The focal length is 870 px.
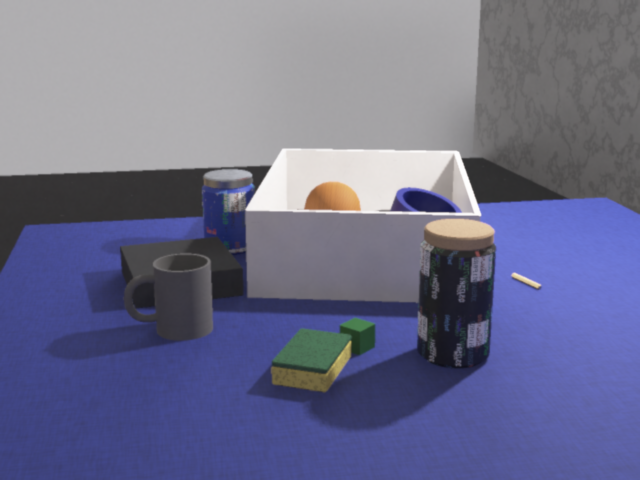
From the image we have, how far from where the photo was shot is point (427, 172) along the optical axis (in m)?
1.485

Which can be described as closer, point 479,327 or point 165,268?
point 479,327

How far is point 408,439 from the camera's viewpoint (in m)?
0.806

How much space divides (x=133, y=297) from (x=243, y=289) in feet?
0.471

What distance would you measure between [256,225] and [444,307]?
1.005ft

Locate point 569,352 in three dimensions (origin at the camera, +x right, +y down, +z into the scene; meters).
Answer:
(0.284, 0.128, 0.988)

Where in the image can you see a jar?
[227,207]

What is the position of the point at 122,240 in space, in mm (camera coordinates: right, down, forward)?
(-317, 1, 1396)

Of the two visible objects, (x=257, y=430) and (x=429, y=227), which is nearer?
(x=257, y=430)

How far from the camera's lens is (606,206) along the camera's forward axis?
159.6 cm

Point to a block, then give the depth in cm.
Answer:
(359, 335), 97.3 cm

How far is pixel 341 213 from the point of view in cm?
111.0

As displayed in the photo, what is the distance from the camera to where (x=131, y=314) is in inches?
40.06

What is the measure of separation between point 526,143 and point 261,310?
461.2 centimetres

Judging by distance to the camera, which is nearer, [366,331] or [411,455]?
[411,455]

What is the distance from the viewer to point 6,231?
4.382 m

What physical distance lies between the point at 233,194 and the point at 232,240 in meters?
0.071

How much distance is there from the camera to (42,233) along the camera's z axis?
1.433 metres

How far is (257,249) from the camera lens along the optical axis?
3.718 ft
